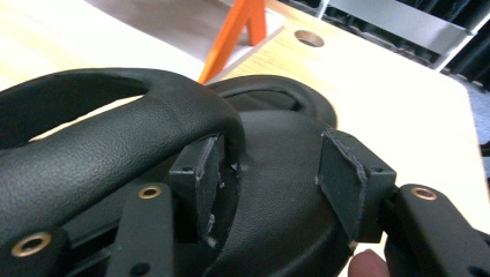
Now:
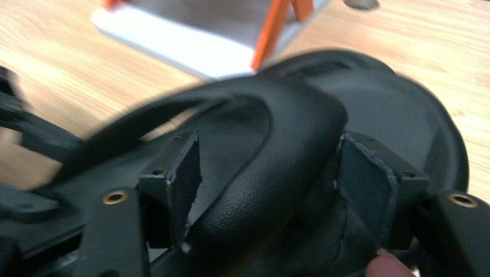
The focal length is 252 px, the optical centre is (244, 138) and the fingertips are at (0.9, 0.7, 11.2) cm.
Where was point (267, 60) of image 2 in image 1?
[215, 77]
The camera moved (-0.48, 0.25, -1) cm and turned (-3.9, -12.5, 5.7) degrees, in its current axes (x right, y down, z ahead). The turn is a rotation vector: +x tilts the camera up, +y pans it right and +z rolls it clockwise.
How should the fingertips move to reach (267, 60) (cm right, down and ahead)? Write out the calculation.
In image 1: (215, 77)
Lens distortion: small
Without the rotation = (215, 77) rotated by (3.9, 12.5, -5.7) degrees = (263, 59)
Parallax in x = 263 - 267 = -4 px, too small to triangulate
Depth ≈ 27.3 cm
Right of the camera = (x - centre x) * depth / focal length = (267 - 244) * 27.3 / 252 = 2.5 cm
Down from the camera = (y - centre y) * depth / focal length = (60 - 138) * 27.3 / 252 = -8.5 cm
From the fingertips = (right, down, depth) - fingertips = (2.5, -8.5, 27.3) - (0.9, 0.7, 11.2) = (1.6, -9.2, 16.1) cm
Would closing now pinch that exact spot? no
